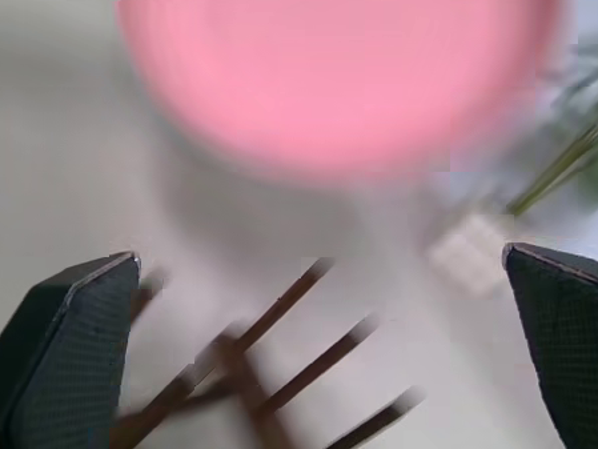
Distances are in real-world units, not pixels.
The distance of the point at (x=120, y=345) from the point at (x=448, y=240) is about 54 centimeters.
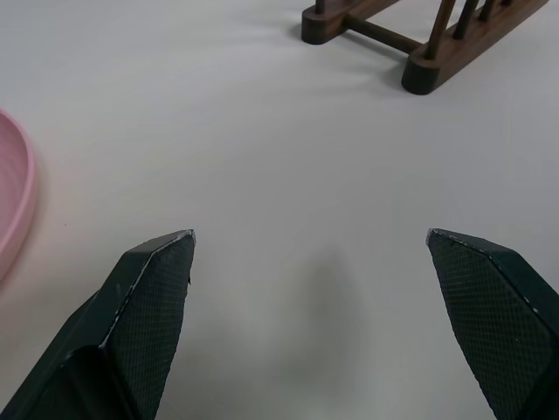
The distance of the point at (x=492, y=383) from the point at (x=133, y=397) is about 7 centimeters.
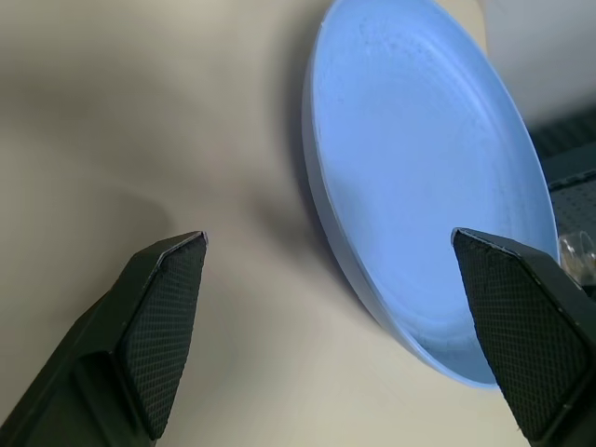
The distance of the point at (x=179, y=136) from the point at (x=480, y=294) is about 10 centimeters.
